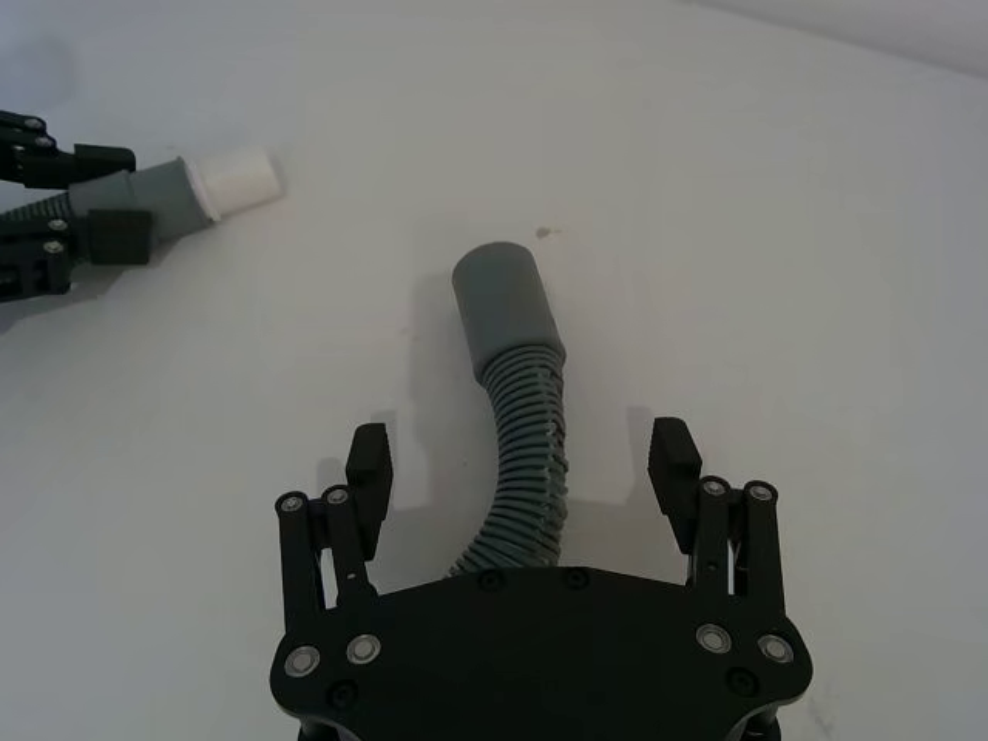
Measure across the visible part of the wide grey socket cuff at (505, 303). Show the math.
Actual span ≈ 2.4 cm
Edges: (460, 317), (546, 292)
Apparent span = √((546 − 460)² + (317 − 292)²) = 90 px
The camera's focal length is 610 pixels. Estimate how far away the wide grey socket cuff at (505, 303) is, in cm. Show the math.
Depth = focal length × actual span ÷ apparent span = 610 × 2.4 ÷ 90 = 16.3 cm
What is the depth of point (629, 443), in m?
0.17
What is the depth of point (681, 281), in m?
0.19
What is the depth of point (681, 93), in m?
0.22
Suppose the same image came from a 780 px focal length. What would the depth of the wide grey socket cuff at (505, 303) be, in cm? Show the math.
Depth = focal length × actual span ÷ apparent span = 780 × 2.4 ÷ 90 = 20.8 cm
